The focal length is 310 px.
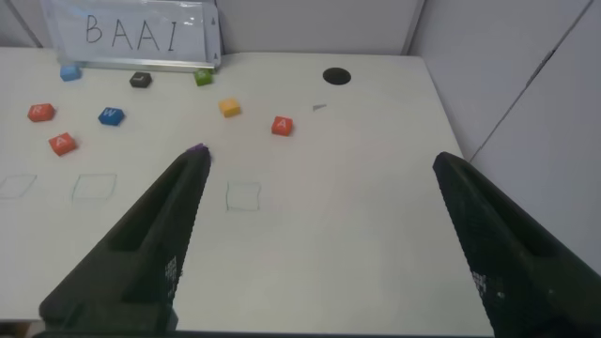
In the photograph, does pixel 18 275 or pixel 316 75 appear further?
pixel 316 75

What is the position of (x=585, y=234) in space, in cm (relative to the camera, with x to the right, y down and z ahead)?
(31.2, 6.7, 32.8)

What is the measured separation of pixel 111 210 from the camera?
1.440 ft

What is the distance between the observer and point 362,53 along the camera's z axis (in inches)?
27.15

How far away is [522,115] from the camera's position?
407mm

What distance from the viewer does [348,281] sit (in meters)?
0.387

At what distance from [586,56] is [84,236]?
64.1cm

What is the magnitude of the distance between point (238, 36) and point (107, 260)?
662 mm

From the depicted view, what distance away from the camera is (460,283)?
388 mm

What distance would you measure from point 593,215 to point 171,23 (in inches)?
27.82

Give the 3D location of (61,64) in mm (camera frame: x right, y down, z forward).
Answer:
(-498, -227, 634)

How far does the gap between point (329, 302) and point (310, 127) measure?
299mm

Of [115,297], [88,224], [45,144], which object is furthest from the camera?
[45,144]

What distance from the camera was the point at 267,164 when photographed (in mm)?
495

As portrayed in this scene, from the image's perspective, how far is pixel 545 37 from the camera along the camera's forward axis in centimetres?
36.7

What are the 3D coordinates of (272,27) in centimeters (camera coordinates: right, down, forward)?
(-5.3, -30.4, 63.8)

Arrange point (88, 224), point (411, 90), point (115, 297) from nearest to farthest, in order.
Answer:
point (115, 297) < point (88, 224) < point (411, 90)

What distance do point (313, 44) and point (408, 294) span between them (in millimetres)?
534

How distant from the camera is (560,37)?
34.9cm

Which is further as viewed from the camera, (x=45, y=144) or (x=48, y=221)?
(x=45, y=144)

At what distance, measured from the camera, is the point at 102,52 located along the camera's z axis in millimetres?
621

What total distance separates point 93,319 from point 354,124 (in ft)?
1.727
